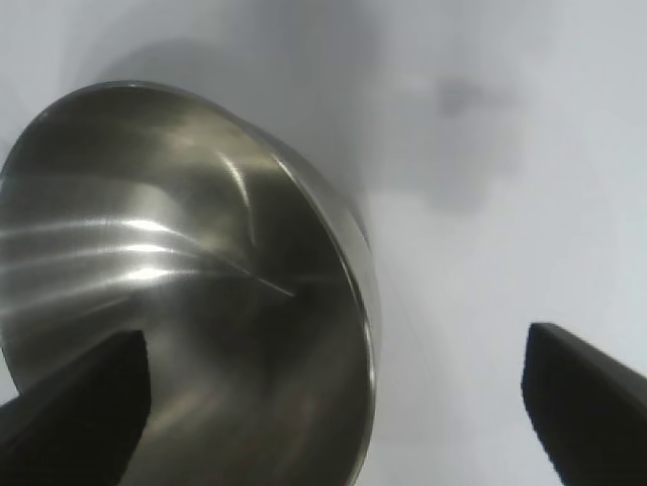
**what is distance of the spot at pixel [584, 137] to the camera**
22.3 cm

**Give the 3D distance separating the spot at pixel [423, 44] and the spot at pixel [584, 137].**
8.3 cm

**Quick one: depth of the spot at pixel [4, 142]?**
35.2 cm

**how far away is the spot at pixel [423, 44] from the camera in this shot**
24.2 cm

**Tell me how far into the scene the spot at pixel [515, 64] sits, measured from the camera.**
22.9 cm

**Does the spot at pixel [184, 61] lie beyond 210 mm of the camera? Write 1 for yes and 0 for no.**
1

